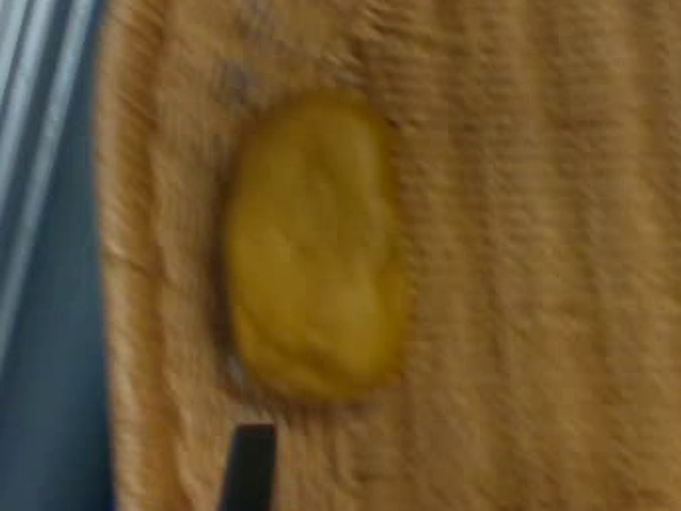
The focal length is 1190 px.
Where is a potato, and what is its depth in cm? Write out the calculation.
Position in the image: (312, 227)
Edge pixels: (296, 98), (330, 398)
Span in pixels = √((330 - 296)² + (398 - 98)²) = 302 px
Actual span ≈ 9.0 cm
Distance from the camera = focal length · actual span / span in pixels = 1190 · 9.0 / 302 = 35.5 cm
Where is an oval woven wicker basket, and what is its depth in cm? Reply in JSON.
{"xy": [646, 10], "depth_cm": 37.9}
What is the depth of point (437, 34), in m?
0.39
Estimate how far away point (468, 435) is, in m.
0.37
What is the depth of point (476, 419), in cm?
36.9
